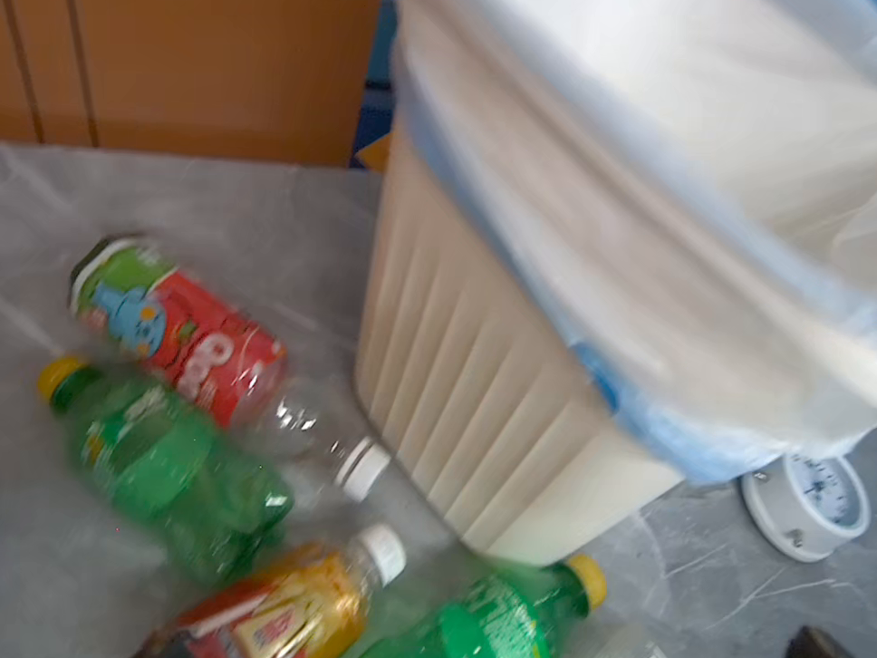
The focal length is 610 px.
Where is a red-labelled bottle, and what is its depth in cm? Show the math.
Pixel: (185, 340)
Edge pixels: (84, 258), (270, 397)
Size in pixels = sqrt((270 - 84)**2 + (397 - 258)**2) = 232 px
Actual size ~ 13.1 cm
Distance = focal length * actual size / size in pixels = 610 * 13.1 / 232 = 34.4 cm
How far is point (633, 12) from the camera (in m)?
0.356
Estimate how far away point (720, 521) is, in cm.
47.7
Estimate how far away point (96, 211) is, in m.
0.446
